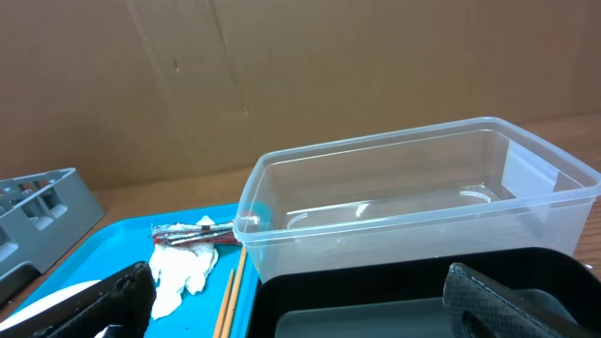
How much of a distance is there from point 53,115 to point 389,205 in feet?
2.267

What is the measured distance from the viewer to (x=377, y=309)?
0.281m

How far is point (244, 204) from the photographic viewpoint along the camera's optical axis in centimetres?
31.4

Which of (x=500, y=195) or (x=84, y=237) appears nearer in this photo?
(x=500, y=195)

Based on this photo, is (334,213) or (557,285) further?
(334,213)

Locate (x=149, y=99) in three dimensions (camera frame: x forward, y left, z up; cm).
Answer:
(60.2, 29.4, 13.5)

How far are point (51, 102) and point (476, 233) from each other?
0.775m

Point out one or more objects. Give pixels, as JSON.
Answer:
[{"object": "clear tub", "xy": [412, 207]}]

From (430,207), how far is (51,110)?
74.4cm

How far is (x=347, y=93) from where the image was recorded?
57.3 cm

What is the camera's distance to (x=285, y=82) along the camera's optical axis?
57.0 centimetres

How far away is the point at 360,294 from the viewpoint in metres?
0.284

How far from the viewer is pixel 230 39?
541 millimetres

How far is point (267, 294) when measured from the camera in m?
0.281

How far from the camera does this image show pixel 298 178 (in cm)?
43.4

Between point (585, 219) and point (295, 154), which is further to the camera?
point (295, 154)

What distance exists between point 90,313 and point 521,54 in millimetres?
670

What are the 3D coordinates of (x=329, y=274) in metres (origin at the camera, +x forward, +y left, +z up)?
(0.279, -0.029, -0.098)
